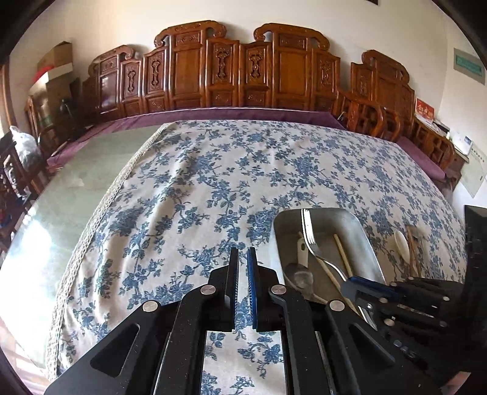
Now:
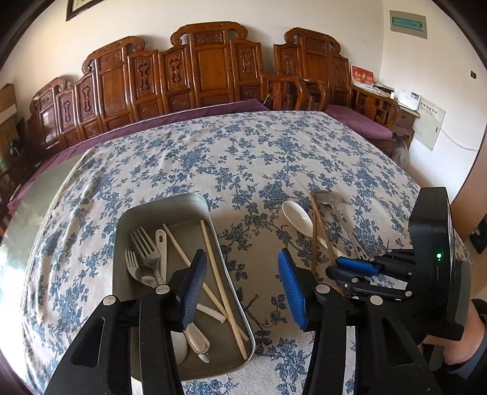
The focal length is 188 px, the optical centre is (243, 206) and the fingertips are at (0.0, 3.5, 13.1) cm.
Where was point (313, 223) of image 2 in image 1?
[409, 252]
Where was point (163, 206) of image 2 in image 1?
[312, 215]
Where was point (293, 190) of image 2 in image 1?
[393, 220]
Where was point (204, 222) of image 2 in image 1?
[338, 236]
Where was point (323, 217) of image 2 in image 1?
[414, 248]
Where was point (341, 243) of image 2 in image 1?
[423, 271]
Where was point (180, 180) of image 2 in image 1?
[300, 187]
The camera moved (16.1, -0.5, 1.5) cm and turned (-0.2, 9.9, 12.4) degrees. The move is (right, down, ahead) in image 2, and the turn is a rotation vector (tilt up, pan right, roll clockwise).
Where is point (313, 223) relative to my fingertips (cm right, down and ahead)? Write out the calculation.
Same point in image 1: (409, 252)
Lens distortion: too large to triangulate
Depth ≈ 26.0 cm
Right of the camera ≈ 10.2 cm
Down from the camera ≈ 2.5 cm
Offset = (right, down, depth) − fingertips = (10.2, 2.5, 26.0) − (0.0, 3.5, 13.1) = (10.2, -1.0, 12.9) cm
Between the fingers? no
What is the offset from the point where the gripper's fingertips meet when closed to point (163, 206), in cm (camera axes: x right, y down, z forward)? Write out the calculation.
Same point in image 1: (312, 215)
Lens distortion: too large to triangulate
Depth ≈ 23.6 cm
Right of the camera ≈ -10.8 cm
Down from the camera ≈ -0.1 cm
Offset = (right, down, depth) − fingertips = (-10.8, -0.1, 23.6) − (0.0, 3.5, 13.1) = (-10.8, -3.6, 10.5) cm
Between the fingers? no
